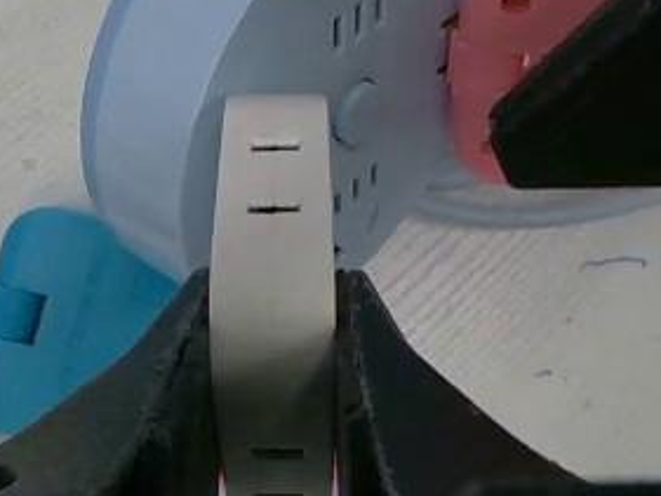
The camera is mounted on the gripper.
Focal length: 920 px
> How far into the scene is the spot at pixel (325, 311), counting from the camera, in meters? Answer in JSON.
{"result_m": 0.118}
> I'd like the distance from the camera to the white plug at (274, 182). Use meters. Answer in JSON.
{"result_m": 0.132}
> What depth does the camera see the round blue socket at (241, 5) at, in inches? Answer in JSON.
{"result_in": 5.8}
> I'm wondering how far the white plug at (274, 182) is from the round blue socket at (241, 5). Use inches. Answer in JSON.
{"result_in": 1.3}
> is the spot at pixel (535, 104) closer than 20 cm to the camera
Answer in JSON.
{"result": true}
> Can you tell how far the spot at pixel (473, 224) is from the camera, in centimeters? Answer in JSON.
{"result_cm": 30.3}
